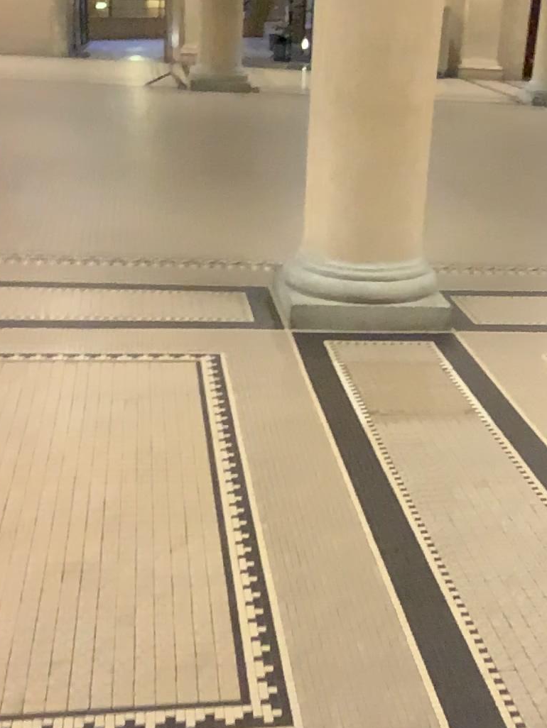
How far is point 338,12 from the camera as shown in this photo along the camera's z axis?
15.2 ft

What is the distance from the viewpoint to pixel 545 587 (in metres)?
2.85

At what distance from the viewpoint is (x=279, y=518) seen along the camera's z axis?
315 centimetres

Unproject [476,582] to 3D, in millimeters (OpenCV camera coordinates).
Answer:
(520, 560, 2851)

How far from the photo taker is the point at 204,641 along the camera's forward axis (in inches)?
101

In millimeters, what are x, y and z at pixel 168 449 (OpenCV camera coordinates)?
(-333, 271, 3604)

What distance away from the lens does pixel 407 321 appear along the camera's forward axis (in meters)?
4.96

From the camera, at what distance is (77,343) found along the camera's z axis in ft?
15.2

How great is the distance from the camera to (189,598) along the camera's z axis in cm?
273

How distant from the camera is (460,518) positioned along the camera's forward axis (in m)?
3.20

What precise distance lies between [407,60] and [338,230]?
75cm

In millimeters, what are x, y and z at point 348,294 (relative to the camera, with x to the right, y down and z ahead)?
(331, -302, 4991)

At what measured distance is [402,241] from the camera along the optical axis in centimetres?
495
